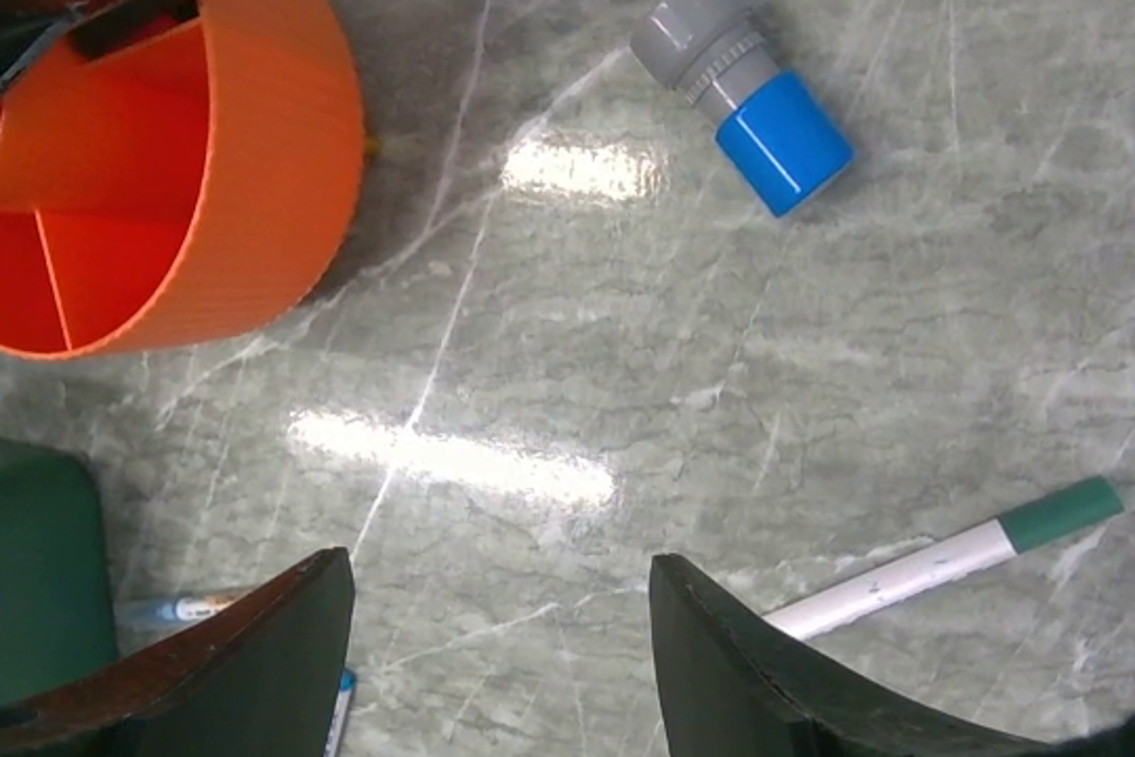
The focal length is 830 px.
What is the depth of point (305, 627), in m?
0.122
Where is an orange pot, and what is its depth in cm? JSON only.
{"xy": [156, 194], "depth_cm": 25.6}
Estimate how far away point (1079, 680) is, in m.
0.258
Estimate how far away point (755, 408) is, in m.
0.274
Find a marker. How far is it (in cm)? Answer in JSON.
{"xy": [1089, 503], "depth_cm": 23.7}
